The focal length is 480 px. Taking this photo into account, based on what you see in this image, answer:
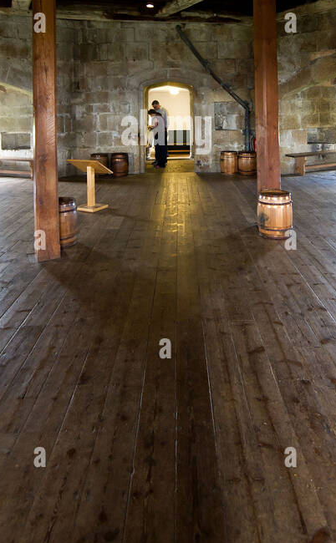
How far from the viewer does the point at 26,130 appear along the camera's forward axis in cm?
1121

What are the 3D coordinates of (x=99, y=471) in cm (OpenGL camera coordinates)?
(-26, -73, -202)

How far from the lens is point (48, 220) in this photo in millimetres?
4714

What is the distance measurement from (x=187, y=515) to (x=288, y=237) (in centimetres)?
376

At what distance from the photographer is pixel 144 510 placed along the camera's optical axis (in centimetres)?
184

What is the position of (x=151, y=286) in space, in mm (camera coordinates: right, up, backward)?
(-130, -87, -3892)

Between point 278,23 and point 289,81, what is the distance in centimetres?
114

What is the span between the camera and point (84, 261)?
4.61 meters

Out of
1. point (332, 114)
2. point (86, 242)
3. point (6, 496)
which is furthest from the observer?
point (332, 114)

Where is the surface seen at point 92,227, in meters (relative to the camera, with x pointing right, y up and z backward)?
(-0.93, 0.57, -5.89)

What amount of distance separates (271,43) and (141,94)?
4758 mm

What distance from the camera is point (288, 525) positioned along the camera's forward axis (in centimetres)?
177

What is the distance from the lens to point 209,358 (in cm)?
280

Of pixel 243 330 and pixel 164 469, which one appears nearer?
pixel 164 469

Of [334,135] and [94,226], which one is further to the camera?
[334,135]

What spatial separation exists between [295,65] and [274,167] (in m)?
4.37

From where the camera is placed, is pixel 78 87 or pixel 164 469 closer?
pixel 164 469

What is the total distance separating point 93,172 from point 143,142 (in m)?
3.81

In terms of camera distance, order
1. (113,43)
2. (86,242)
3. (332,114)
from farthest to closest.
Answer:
1. (332,114)
2. (113,43)
3. (86,242)

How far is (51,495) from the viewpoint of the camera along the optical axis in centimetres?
191

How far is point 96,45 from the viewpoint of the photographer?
924 cm

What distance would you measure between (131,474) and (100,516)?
0.21 meters

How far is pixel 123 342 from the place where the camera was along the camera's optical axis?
9.94ft
